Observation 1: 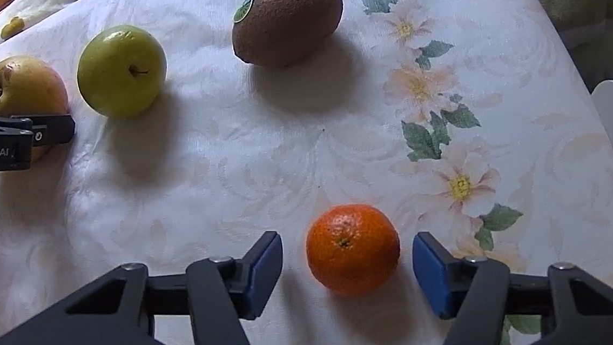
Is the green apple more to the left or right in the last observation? left
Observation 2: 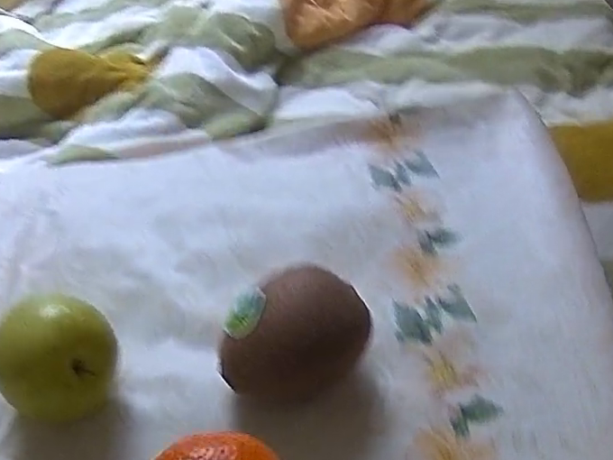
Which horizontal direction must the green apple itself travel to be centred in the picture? right
